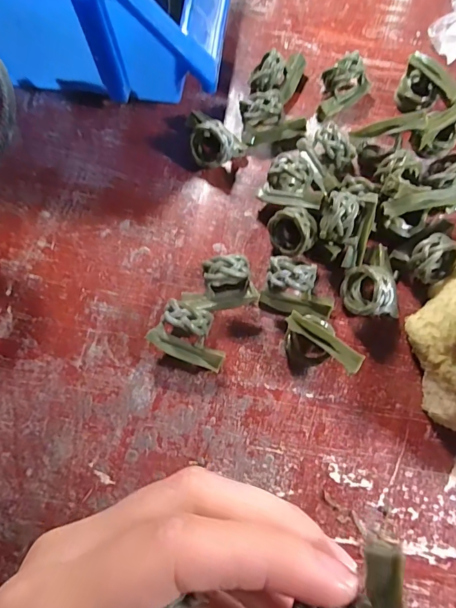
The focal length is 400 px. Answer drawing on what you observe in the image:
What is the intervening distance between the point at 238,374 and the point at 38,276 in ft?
0.400

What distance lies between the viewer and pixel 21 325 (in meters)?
0.210

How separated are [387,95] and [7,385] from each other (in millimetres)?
277

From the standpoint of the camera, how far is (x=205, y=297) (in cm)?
20.1

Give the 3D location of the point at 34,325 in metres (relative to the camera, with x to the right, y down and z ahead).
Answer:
(-0.102, 0.012, 0.210)

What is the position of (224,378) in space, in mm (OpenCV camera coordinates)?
(-2, 38, 200)

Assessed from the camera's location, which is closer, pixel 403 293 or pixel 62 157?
pixel 403 293

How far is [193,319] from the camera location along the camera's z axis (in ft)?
0.614

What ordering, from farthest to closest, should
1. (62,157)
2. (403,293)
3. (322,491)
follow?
(62,157) > (403,293) > (322,491)

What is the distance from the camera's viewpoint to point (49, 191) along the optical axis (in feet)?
0.760

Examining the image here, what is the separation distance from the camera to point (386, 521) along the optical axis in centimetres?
18.2

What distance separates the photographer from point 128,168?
0.771 ft

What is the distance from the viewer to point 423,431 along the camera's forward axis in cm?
19.3

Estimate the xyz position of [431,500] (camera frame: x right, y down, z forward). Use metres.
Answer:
(0.095, 0.092, 0.185)

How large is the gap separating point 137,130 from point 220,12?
8.1cm

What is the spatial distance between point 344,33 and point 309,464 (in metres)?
0.269

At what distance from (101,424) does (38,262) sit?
0.096 m

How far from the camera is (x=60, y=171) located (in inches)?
9.29

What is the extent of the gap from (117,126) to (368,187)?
155mm

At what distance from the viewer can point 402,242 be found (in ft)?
0.694

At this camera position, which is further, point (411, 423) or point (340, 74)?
point (340, 74)

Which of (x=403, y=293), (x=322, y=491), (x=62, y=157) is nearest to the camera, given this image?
(x=322, y=491)

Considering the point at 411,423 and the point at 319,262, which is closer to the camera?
the point at 411,423
